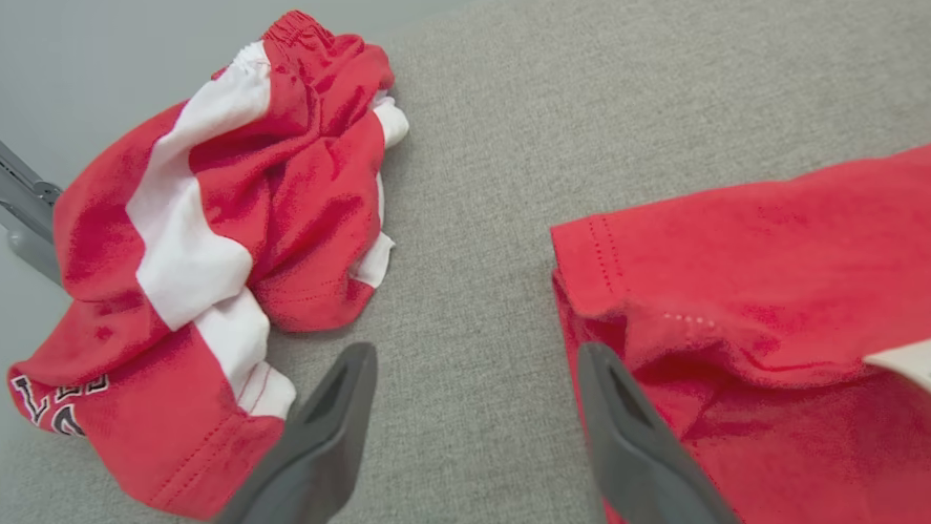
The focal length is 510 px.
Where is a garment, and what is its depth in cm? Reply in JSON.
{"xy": [218, 233], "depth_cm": 19.2}
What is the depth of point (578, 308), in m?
0.150
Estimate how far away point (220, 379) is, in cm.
16.5
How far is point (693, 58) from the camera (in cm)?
22.7
